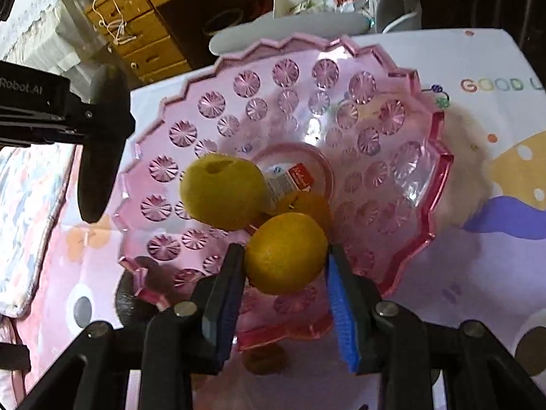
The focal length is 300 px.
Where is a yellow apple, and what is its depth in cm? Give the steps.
Location: (219, 192)
Endpoints: (219, 229), (236, 157)
Size in the image = √((236 - 219)² + (229 - 157)²) = 74 px
Actual size ≈ 5.8 cm
Depth = focal length · actual size / size in the image = 300 · 5.8 / 74 = 23.5 cm
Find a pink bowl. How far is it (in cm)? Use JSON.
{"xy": [410, 209], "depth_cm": 17.1}
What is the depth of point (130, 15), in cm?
104.2
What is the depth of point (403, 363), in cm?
5.7
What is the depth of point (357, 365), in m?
0.065
